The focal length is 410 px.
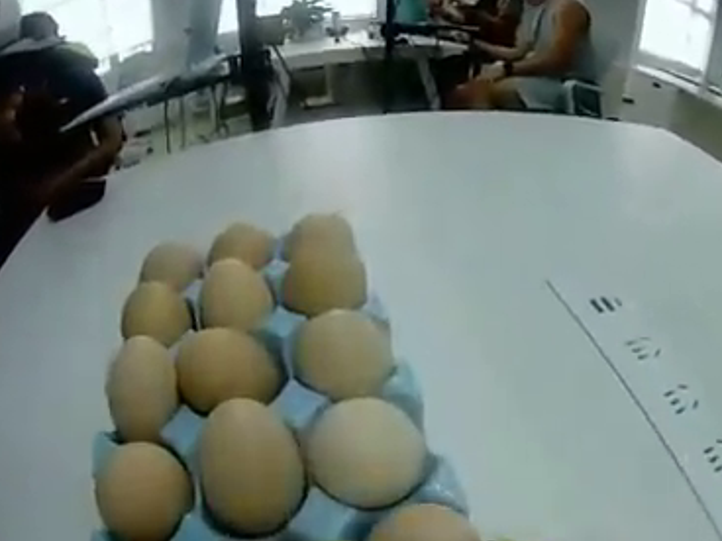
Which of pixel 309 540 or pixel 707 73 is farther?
pixel 707 73

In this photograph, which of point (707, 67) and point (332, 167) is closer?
point (332, 167)

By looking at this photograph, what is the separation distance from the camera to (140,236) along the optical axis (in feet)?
1.21

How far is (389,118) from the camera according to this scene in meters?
0.62

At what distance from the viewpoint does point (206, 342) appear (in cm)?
15.9

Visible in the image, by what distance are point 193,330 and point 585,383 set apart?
20.8 centimetres

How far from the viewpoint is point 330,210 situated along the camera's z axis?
361mm

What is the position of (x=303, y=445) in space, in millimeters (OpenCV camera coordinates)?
(-21, 60, 133)

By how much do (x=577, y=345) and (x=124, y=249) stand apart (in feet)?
1.26

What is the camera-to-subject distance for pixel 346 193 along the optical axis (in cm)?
38.9

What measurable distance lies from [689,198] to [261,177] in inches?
20.68

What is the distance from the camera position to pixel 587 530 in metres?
0.13

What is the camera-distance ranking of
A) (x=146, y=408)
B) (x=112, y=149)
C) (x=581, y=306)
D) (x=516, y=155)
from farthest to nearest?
(x=112, y=149) → (x=516, y=155) → (x=581, y=306) → (x=146, y=408)

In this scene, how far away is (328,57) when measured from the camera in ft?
6.08

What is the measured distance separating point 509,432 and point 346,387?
83 millimetres

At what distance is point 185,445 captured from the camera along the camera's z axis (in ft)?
0.45

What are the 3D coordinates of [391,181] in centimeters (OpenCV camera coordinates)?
(2.8, -9.0, 40.7)

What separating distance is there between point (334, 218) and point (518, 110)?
1698 millimetres

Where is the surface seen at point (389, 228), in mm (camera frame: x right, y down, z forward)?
(22, -34, 328)

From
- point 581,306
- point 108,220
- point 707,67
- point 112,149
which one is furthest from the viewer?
point 707,67

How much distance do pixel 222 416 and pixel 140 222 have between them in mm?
340

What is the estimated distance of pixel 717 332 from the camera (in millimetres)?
213

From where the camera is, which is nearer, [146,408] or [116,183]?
[146,408]
